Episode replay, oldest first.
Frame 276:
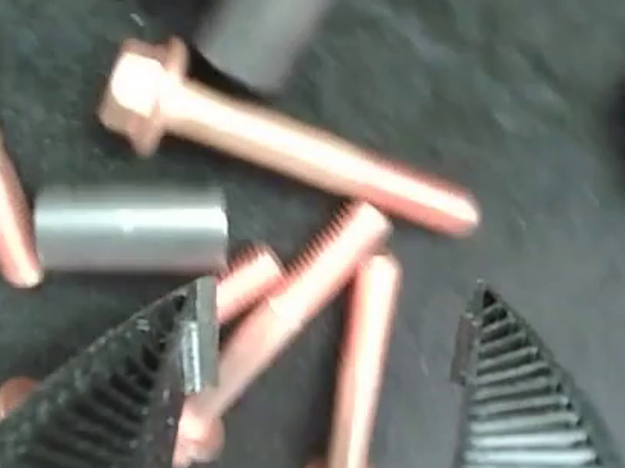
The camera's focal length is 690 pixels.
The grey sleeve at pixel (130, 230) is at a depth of 4.7 inches.
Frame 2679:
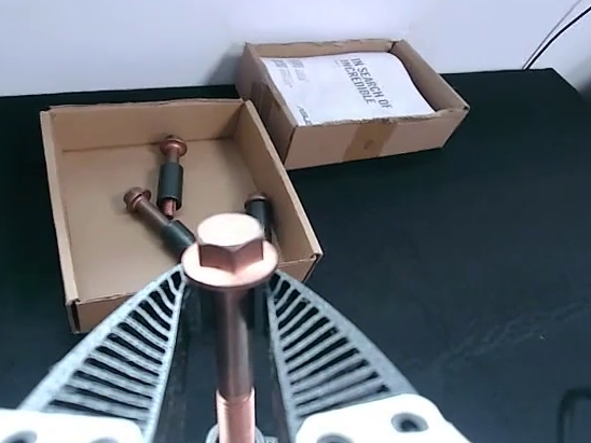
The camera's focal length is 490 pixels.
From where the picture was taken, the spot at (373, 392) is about 3.4 inches away.
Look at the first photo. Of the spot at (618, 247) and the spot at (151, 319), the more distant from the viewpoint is the spot at (618, 247).
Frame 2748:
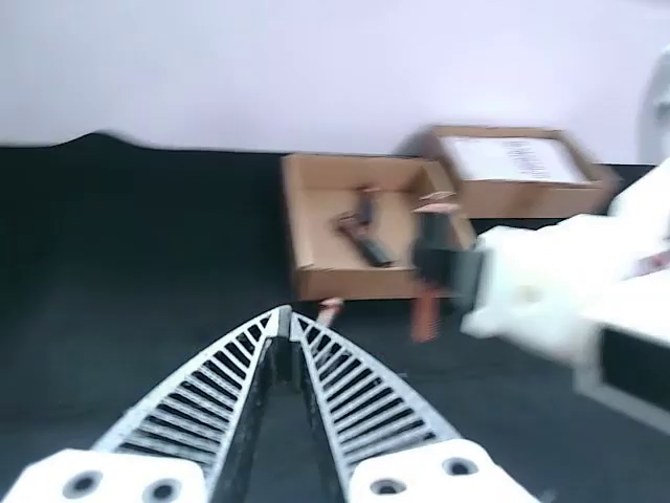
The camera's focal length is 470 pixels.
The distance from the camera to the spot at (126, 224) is 19.3 inches.
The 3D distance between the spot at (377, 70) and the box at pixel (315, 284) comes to 12.1 inches.
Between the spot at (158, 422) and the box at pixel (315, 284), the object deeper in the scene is the box at pixel (315, 284).
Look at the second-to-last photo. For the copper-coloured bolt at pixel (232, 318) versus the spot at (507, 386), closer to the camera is the copper-coloured bolt at pixel (232, 318).
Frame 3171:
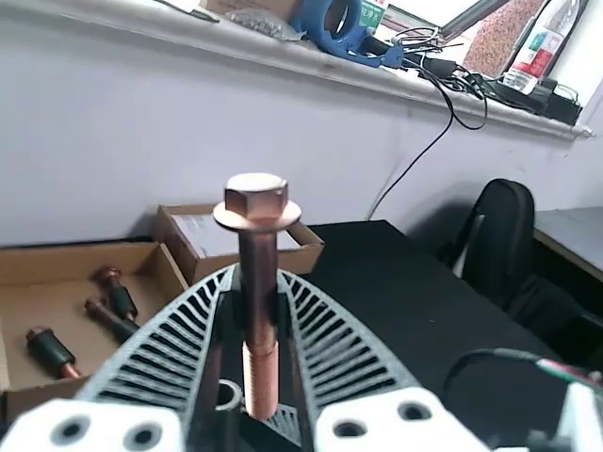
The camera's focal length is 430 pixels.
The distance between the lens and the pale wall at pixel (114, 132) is 20.7 inches.
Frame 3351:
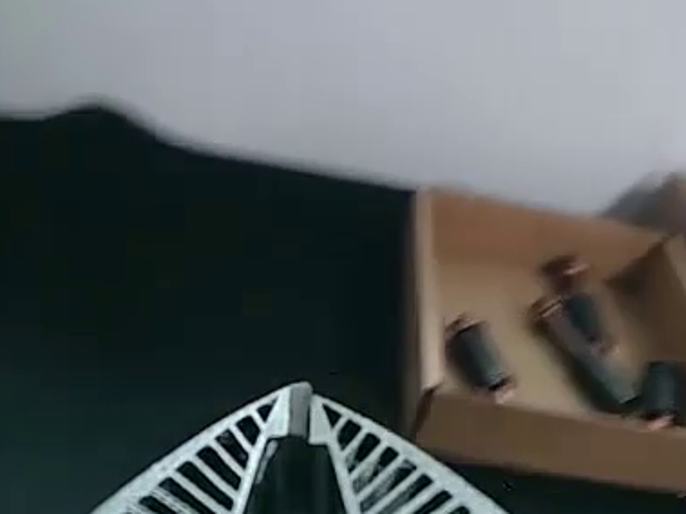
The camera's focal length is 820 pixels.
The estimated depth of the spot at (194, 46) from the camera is 22.1 inches.
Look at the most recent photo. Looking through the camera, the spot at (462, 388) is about 18.1 inches away.
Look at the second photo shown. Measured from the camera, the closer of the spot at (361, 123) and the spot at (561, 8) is the spot at (361, 123).
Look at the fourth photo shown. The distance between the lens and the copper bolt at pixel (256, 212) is 4.3 inches.
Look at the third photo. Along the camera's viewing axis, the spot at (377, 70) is 23.4 inches out.
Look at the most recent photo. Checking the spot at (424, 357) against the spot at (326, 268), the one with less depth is the spot at (424, 357).
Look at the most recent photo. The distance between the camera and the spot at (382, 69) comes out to 22.7 inches.
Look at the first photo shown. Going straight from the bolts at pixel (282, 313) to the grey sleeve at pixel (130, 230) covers 1.3 inches.
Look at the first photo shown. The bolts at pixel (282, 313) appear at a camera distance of 5.3 inches.
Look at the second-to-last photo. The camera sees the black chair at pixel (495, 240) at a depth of 41.6 inches.
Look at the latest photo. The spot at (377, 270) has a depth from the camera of 21.0 inches.
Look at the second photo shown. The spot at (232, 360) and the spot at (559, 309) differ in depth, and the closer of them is the spot at (232, 360).
